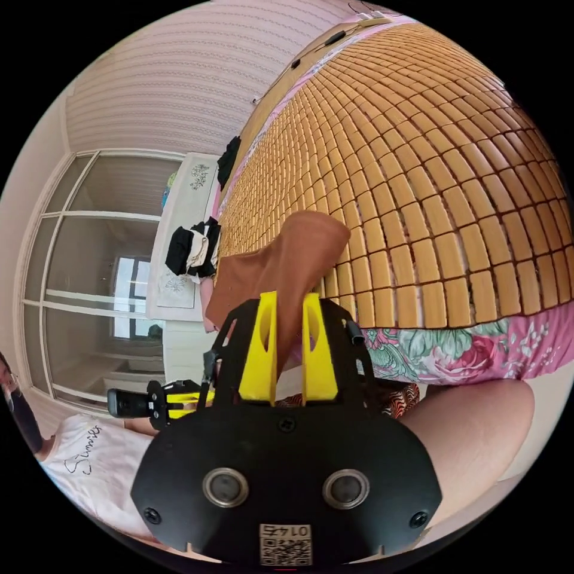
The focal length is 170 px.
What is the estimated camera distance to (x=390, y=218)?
0.551 ft

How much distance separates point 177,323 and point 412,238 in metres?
1.835

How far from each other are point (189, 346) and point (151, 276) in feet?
2.612

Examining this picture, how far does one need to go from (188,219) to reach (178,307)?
94.3 centimetres

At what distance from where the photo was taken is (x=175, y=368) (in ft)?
4.638

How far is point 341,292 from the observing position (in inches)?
9.10

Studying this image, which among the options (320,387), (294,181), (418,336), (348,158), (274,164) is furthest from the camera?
(274,164)

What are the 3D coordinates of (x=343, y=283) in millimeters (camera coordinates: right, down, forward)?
(84, -13, 229)

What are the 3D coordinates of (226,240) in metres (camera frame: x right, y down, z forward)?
(-0.347, -0.314, 0.941)

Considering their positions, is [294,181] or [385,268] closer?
[385,268]

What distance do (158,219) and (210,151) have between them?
1214 mm

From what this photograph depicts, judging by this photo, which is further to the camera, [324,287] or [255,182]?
[255,182]

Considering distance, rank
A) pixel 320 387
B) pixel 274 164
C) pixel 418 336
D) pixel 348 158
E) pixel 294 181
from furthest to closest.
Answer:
pixel 274 164
pixel 294 181
pixel 348 158
pixel 418 336
pixel 320 387

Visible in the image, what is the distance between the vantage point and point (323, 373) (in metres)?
0.065

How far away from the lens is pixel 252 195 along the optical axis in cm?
64.2

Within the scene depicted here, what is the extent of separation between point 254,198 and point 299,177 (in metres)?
0.345

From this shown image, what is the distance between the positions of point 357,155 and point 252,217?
1.546 feet

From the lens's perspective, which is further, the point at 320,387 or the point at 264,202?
the point at 264,202

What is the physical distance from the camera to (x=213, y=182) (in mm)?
1708

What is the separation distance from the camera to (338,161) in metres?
0.235

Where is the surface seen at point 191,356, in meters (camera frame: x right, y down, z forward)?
(-0.969, 0.668, 1.523)

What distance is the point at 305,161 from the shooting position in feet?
1.050

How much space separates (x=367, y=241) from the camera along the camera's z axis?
7.82 inches
